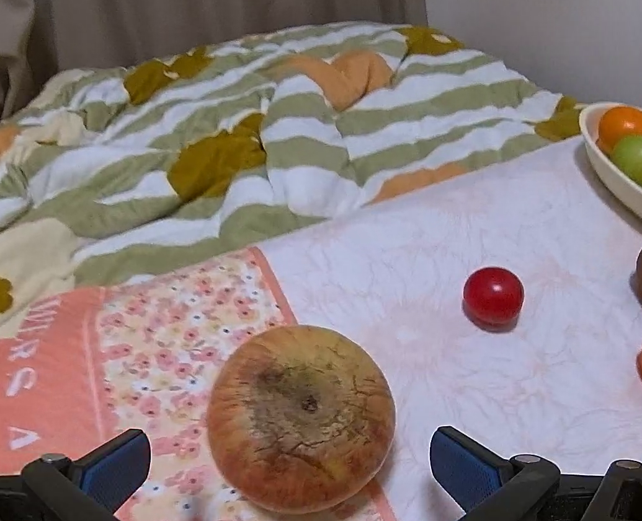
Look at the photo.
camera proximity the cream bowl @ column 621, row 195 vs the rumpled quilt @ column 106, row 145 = the cream bowl
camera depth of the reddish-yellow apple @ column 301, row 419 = 0.145 m
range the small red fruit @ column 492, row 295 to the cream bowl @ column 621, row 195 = 0.171 m
